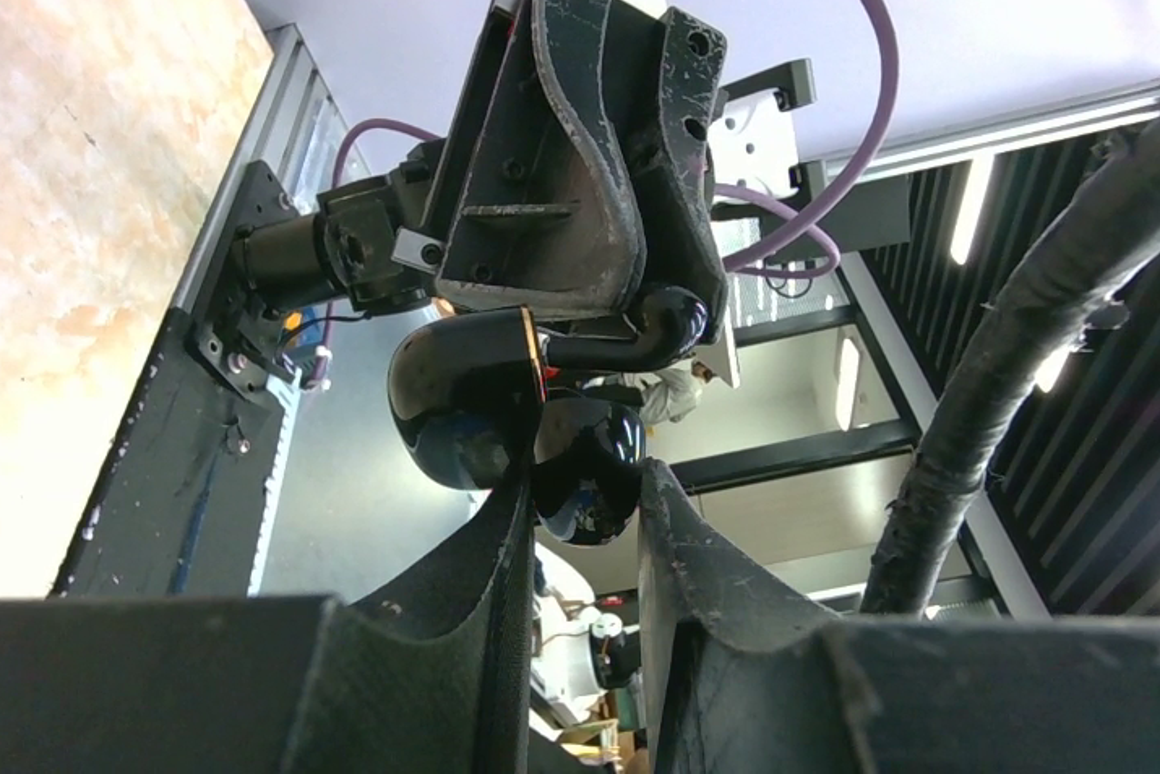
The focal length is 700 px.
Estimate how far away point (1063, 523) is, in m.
3.583
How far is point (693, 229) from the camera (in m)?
0.152
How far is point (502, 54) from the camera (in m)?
0.208
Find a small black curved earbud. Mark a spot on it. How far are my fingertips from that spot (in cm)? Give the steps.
Where the fingertips would meet: pixel (590, 476), depth ≈ 14.9 cm
Small black curved earbud: pixel (591, 437), depth ≈ 12.7 cm
Ahead = object depth - fingertip depth = 12.7 - 14.9 = -2.2 cm
Right of the fingertips ≈ 0.0 cm
Down from the fingertips ≈ -1.0 cm
Total distance = sqrt(ahead^2 + right^2 + down^2) = sqrt((-2.2)^2 + 0.0^2 + (-1.0)^2) = 2.4 cm
